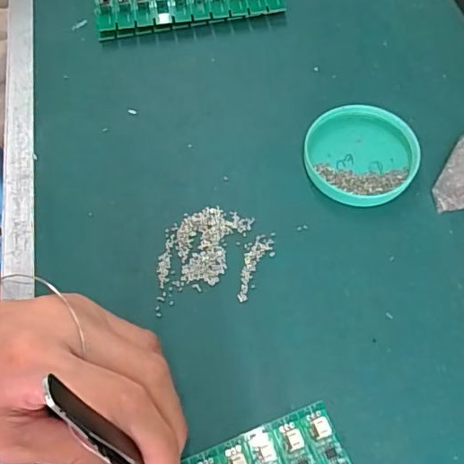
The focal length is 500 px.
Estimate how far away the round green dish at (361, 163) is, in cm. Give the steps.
Endpoints: (302, 156), (420, 156)
Actual span ≈ 7.2 cm
Apparent span = 420 - 302 = 118 px
Depth = focal length * actual span / apparent span = 500 * 7.2 / 118 = 30.5 cm
